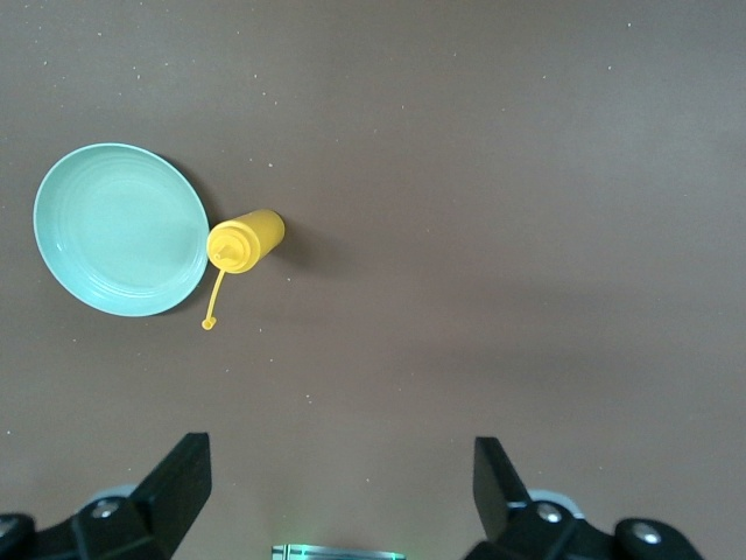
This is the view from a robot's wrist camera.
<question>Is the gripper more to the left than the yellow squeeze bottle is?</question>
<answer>Nope</answer>
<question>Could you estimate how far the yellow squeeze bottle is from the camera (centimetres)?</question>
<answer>38.6 centimetres</answer>
